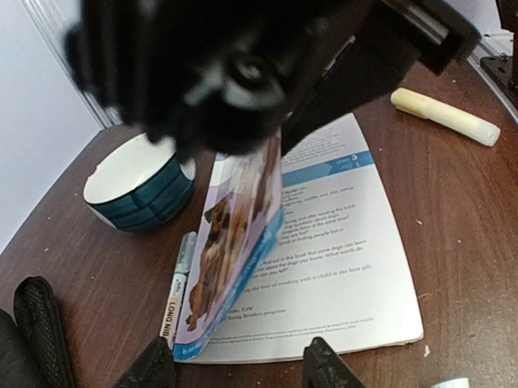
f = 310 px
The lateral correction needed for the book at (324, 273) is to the right.
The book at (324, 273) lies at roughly 18 cm from the camera.
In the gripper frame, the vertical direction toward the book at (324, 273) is down.
